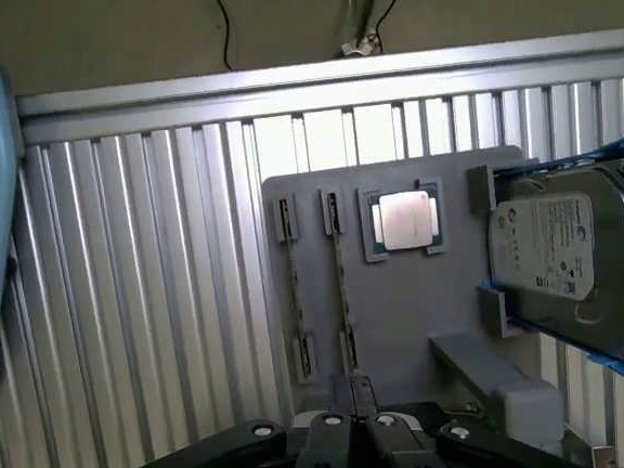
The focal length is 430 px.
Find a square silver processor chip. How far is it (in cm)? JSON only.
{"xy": [406, 221], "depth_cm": 32.3}
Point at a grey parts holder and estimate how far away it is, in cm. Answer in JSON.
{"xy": [380, 309], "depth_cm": 34.3}
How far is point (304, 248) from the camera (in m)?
0.337
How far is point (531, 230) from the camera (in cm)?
27.3
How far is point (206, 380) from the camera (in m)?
0.353
